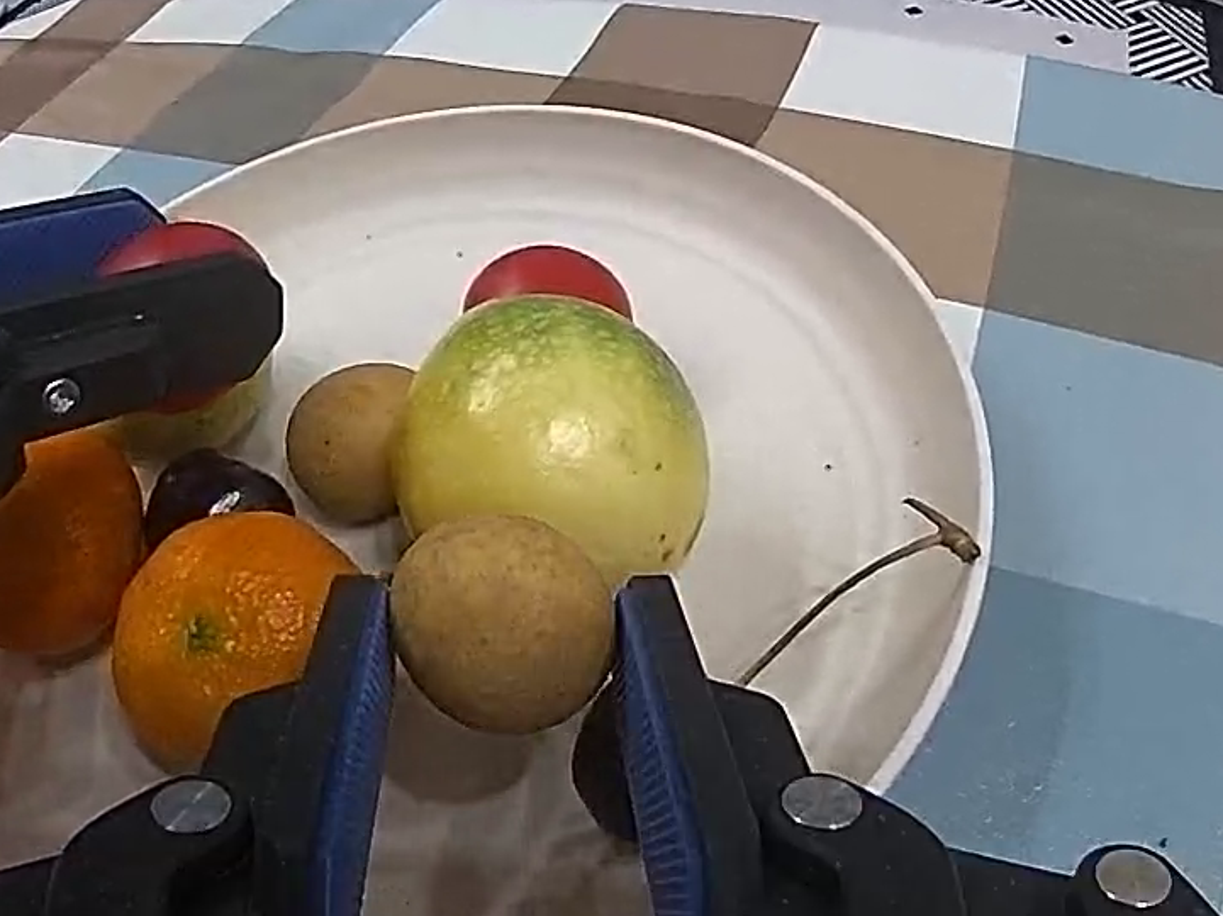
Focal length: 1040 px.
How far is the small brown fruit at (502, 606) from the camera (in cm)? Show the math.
True span: about 2.7 cm
Endpoints: (502, 518), (502, 733)
Span in pixels = 733 - 518 = 215 px
Depth = focal length * true span / span in pixels = 1040 * 2.7 / 215 = 13.1 cm
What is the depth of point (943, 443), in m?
0.180
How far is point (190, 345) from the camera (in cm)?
14.9
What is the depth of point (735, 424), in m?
0.214
